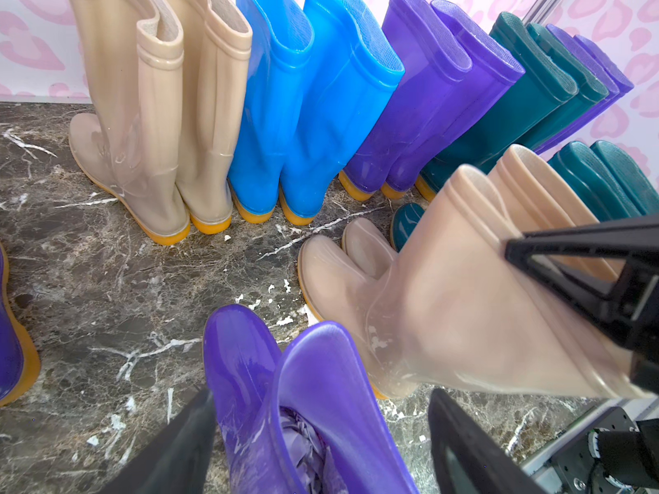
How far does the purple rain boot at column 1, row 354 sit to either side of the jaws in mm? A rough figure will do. left: 293mm
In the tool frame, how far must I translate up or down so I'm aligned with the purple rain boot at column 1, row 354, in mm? down: 109mm
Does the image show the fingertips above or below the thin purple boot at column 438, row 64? below
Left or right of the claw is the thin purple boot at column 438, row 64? right
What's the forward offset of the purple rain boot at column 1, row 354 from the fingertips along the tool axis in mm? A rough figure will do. around 122mm
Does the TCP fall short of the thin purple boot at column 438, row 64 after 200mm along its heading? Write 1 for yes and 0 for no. 1
